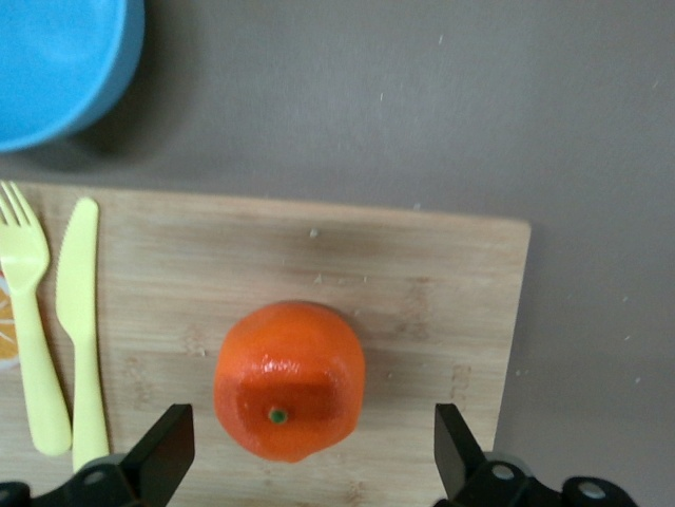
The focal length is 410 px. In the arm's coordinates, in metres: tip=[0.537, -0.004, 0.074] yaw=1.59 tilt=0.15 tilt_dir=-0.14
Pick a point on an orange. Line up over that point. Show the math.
Orange: pixel (289, 382)
Going straight down, the gripper lands at: (317, 396)
Gap right in the picture ~ -0.012 m
Gap up in the picture ~ 0.007 m
Picture right, in the arm's axes = (cos(yaw), sin(yaw)) = (cos(1.59), sin(1.59)) = (-0.019, 1.000)
Picture up, in the arm's axes = (-sin(yaw), cos(yaw)) = (-1.000, -0.019)
Move = gap right * picture right + gap up * picture up = -0.012 * (-0.019, 1.000) + 0.007 * (-1.000, -0.019) = (-0.007, -0.012) m
Target = tip + move = (0.537, -0.004) + (-0.007, -0.012) = (0.530, -0.016) m
Length of the move = sqrt((-0.007)**2 + (-0.012)**2) = 0.014 m
Already lined up (within 0.02 m)? 0.014 < 0.02, so yes
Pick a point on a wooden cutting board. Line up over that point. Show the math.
Wooden cutting board: pixel (425, 284)
Going straight down, the gripper lands at: (317, 396)
Gap right in the picture ~ 0.056 m
Gap up in the picture ~ 0.032 m
Picture right, in the arm's axes = (cos(yaw), sin(yaw)) = (cos(1.59), sin(1.59)) = (-0.019, 1.000)
Picture up, in the arm's axes = (-sin(yaw), cos(yaw)) = (-1.000, -0.019)
Move = gap right * picture right + gap up * picture up = 0.056 * (-0.019, 1.000) + 0.032 * (-1.000, -0.019) = (-0.033, 0.055) m
Target = tip + move = (0.537, -0.004) + (-0.033, 0.055) = (0.504, 0.051) m
Length of the move = sqrt((-0.033)**2 + 0.055**2) = 0.064 m
Already lined up (within 0.02 m)? 0.064 >= 0.02, so no
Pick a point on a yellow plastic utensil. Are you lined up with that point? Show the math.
Yellow plastic utensil: pixel (24, 250)
Going straight down, the gripper lands at: (317, 396)
Gap right in the picture ~ -0.157 m
Gap up in the picture ~ 0.055 m
Picture right, in the arm's axes = (cos(yaw), sin(yaw)) = (cos(1.59), sin(1.59)) = (-0.019, 1.000)
Picture up, in the arm's axes = (-sin(yaw), cos(yaw)) = (-1.000, -0.019)
Move = gap right * picture right + gap up * picture up = -0.157 * (-0.019, 1.000) + 0.055 * (-1.000, -0.019) = (-0.052, -0.158) m
Target = tip + move = (0.537, -0.004) + (-0.052, -0.158) = (0.485, -0.162) m
Length of the move = sqrt((-0.052)**2 + (-0.158)**2) = 0.166 m
Lined up (within 0.02 m)? 0.166 >= 0.02, so no
